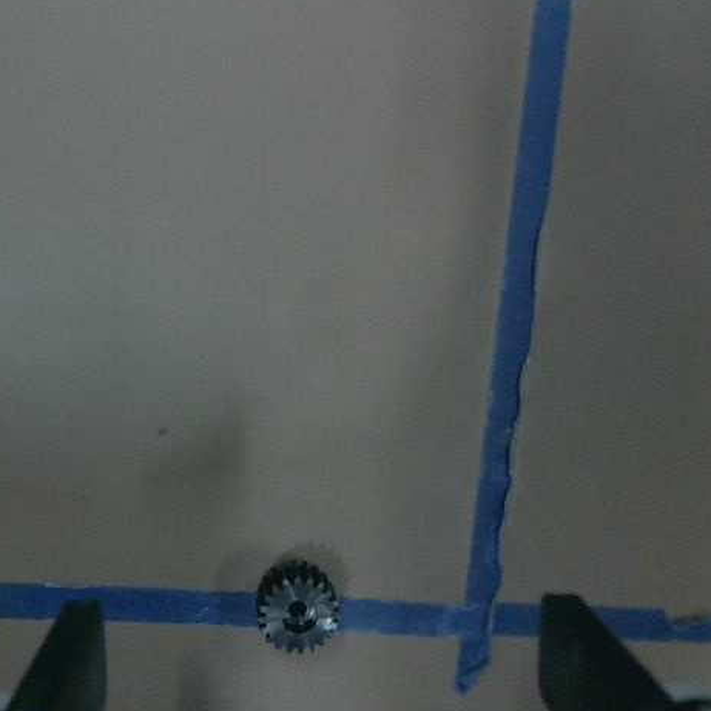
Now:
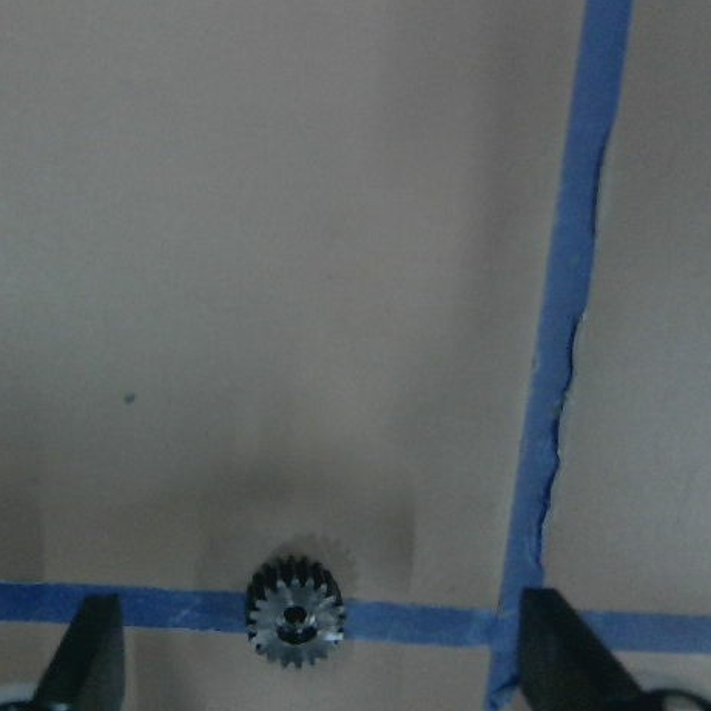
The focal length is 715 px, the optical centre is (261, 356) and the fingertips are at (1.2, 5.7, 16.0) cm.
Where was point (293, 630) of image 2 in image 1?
[296, 622]
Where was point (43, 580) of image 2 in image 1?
[88, 584]
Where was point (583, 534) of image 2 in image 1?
[533, 540]
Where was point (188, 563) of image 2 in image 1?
[209, 568]
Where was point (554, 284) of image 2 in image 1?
[503, 336]
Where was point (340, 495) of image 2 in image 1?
[333, 511]
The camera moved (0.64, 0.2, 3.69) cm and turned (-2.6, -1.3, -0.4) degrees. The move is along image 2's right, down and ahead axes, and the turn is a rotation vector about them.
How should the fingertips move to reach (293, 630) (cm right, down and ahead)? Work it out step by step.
Same point in image 1: (296, 622)
Lens distortion: small
Without the rotation = (296, 622) rotated by (2.6, 1.3, 0.4) degrees = (310, 586)
Shift in y = 586 − 630 = -44 px
Pixels from centre = 586 − 356 = 230 px
Depth = (focal length × move down − pixels from centre × move ahead) ÷ shift = (715 × 0.2 − 230 × 3.69) ÷ (-44) = (143 − 848.7) ÷ (-44) = -705.7 ÷ (-44) = 16.0 cm
Right of the camera = (x − centre x) × depth ÷ focal length = (293 − 261) × 16.0 ÷ 715 = 0.7 cm
Down from the camera = (y − centre y) × depth ÷ focal length = (630 − 356) × 16.0 ÷ 715 = 6.1 cm
Offset = (right, down, depth) − fingertips = (0.7, 6.1, 16.0) − (1.2, 5.7, 16.0) = (-0.5, 0.4, 0.0) cm
Would the fingertips close on that exact spot? yes
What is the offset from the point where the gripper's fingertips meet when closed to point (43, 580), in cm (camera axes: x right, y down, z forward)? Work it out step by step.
Same point in image 1: (88, 584)
Lens distortion: small
Without the rotation = (88, 584) rotated by (2.6, 1.3, 0.4) degrees = (106, 547)
Shift in x = 106 − 43 = 63 px
Pixels from centre = 106 − 261 = -155 px
Depth = (focal length × move right − pixels from centre × move ahead) ÷ shift = (715 × 0.64 − (-155) × 3.69) ÷ 63 = (457.6 − (-571.95)) ÷ 63 = 1029.55 ÷ 63 = 16.3 cm
Right of the camera = (x − centre x) × depth ÷ focal length = (43 − 261) × 16.3 ÷ 715 = -5.0 cm
Down from the camera = (y − centre y) × depth ÷ focal length = (580 − 356) × 16.3 ÷ 715 = 5.1 cm
Offset = (right, down, depth) − fingertips = (-5.0, 5.1, 16.3) − (1.2, 5.7, 16.0) = (-6.2, -0.6, 0.3) cm
Would the fingertips close on that exact spot? no
